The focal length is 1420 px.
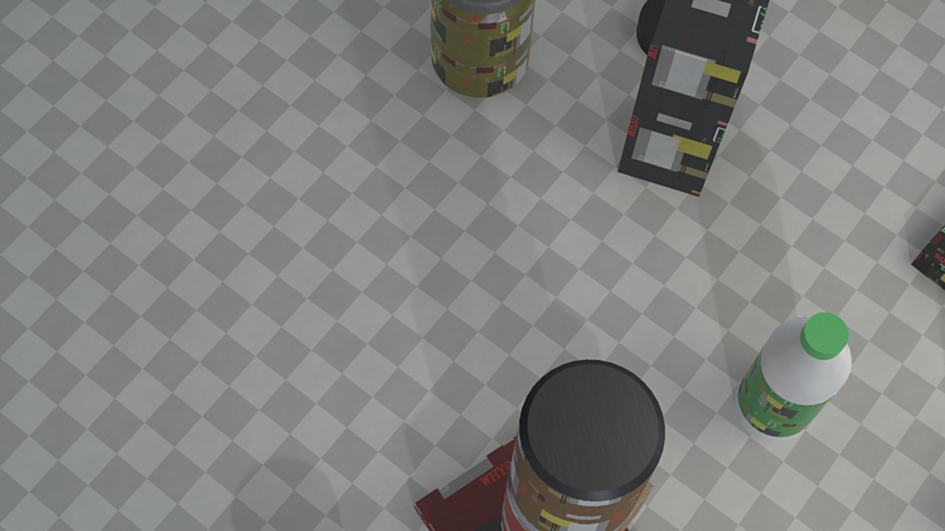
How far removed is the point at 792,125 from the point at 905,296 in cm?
17.4

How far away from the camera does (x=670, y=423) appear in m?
1.102

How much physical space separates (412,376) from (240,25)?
354 mm

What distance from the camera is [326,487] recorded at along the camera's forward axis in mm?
1078

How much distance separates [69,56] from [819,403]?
687 millimetres

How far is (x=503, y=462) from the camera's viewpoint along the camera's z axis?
3.517 ft

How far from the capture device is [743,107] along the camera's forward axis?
3.970ft

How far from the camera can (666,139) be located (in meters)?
1.108

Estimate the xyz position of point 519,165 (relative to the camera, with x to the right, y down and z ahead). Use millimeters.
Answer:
(39, -84, 1185)

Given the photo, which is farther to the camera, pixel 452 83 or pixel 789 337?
pixel 452 83

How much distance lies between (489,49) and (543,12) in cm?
13.2

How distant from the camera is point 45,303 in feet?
3.708

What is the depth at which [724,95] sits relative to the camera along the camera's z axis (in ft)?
3.357

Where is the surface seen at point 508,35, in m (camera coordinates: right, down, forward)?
(0.028, -0.182, 1.118)

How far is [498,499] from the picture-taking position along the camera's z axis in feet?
3.481
